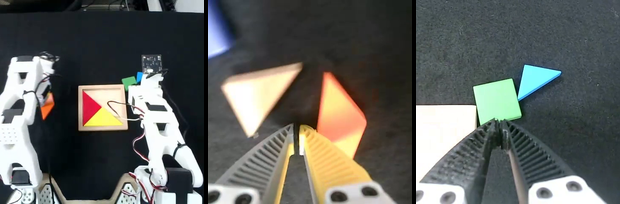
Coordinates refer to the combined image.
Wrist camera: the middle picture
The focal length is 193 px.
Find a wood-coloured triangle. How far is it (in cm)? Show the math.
Location: (257, 93)
Opposite edges: (239, 74), (277, 102)
Size in the image = √((277 − 239)² + (102 − 74)²) = 47 px
Real size ≈ 2.6 cm
Depth = focal length × real size ÷ size in the image = 193 × 2.6 ÷ 47 = 10.7 cm
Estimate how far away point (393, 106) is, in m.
0.121
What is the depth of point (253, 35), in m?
0.094
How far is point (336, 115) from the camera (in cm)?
12.0
